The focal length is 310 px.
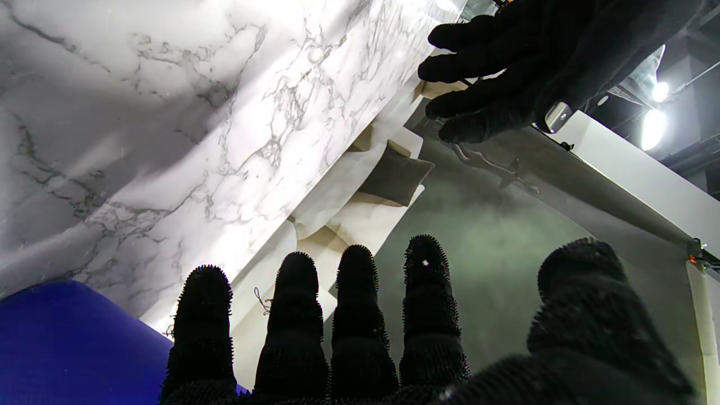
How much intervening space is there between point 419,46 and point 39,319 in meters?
0.635

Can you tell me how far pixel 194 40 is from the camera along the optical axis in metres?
0.139

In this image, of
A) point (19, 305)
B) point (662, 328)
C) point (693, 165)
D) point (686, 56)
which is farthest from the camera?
point (686, 56)

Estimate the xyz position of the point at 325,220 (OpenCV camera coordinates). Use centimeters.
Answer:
(-6.9, 3.8, 77.5)

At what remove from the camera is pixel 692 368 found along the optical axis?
801 mm

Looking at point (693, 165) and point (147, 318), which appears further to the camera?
point (693, 165)

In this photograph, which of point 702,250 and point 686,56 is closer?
point 702,250

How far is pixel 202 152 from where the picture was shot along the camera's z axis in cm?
19.7

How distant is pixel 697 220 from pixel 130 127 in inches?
105.89

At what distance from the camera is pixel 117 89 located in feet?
0.397

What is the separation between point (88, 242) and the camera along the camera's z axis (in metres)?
0.156

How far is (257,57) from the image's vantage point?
18.7cm

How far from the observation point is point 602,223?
3.329ft

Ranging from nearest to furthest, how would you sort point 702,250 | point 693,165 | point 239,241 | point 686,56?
point 239,241 → point 702,250 → point 693,165 → point 686,56

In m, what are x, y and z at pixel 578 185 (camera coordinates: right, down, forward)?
(0.782, -0.071, 1.062)

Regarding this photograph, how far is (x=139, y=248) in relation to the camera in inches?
7.79

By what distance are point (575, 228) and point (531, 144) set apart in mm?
327

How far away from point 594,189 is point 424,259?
124.5cm

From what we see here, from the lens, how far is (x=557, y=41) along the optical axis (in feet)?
0.670

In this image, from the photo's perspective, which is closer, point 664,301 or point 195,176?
point 195,176

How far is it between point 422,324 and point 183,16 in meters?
0.155

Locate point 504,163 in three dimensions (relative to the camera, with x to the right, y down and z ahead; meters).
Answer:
(0.513, -0.142, 1.040)

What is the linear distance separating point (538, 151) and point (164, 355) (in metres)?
1.236
